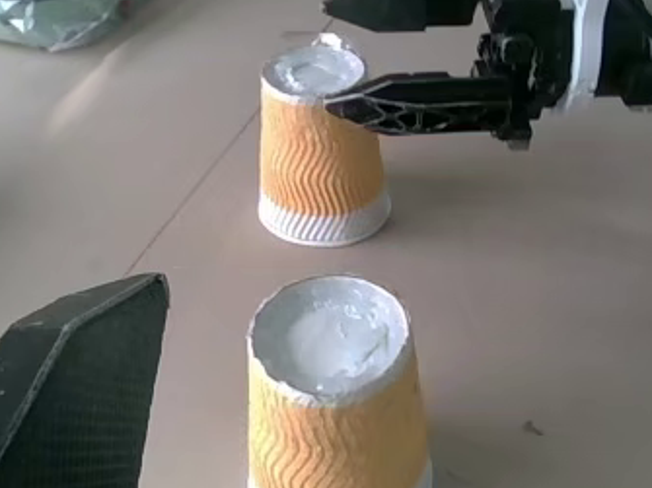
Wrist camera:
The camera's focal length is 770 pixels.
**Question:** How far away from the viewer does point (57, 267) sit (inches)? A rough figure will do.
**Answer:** 16 in

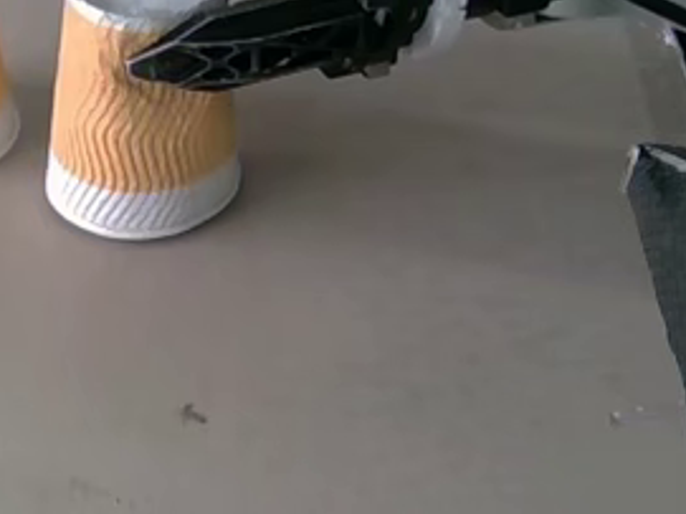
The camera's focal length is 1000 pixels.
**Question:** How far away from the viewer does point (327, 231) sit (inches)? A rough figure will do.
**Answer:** 14 in

